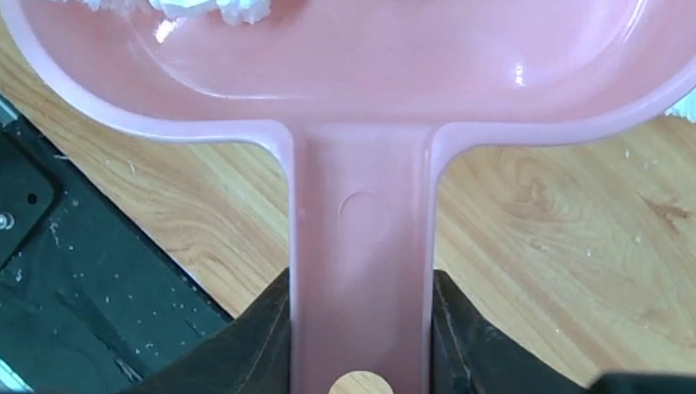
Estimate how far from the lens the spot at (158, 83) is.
about 13.1cm
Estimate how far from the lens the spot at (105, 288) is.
about 35.7cm
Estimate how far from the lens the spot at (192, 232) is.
about 34.9cm
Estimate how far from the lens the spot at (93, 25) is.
about 12.5cm
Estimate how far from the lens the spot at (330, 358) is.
about 11.1cm
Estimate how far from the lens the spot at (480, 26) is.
about 13.3cm
